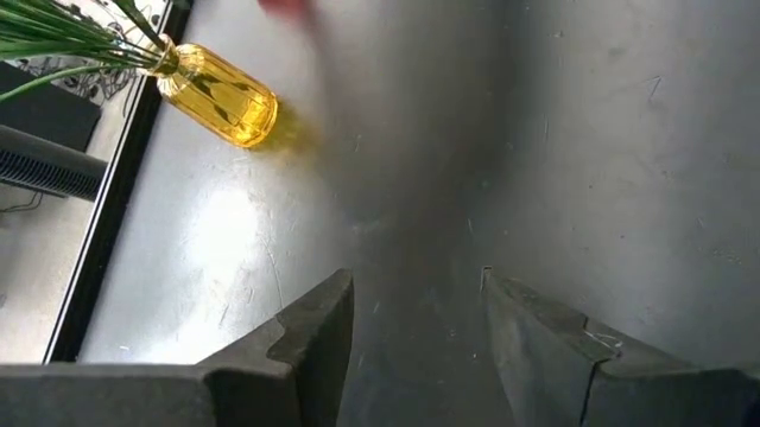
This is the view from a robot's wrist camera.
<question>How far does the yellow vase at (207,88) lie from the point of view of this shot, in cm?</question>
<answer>approximately 31.6 cm</answer>
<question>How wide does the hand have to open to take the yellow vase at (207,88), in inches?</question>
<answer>approximately 2.2 in</answer>
